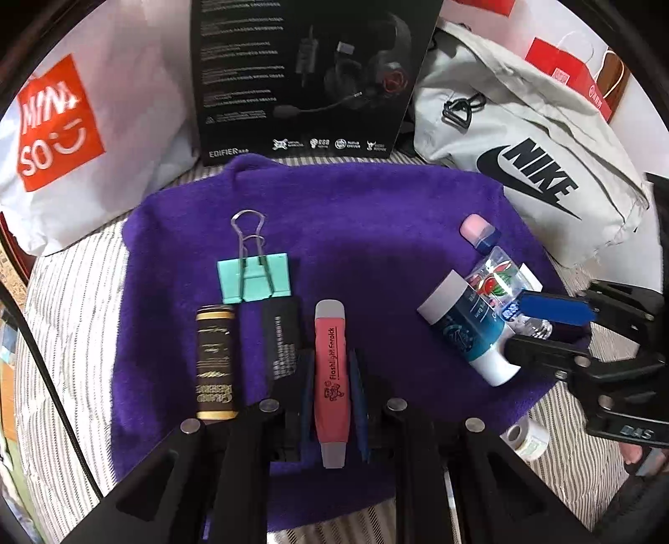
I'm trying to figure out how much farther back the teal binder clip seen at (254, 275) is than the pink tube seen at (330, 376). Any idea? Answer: About 0.037m.
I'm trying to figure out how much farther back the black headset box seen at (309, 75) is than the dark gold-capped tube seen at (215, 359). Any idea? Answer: About 0.040m.
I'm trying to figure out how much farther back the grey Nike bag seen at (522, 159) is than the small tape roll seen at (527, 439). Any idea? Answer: About 0.069m.
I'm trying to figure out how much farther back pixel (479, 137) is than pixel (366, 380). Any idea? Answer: About 0.114m.
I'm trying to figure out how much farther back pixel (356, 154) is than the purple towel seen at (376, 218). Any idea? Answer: About 0.053m.
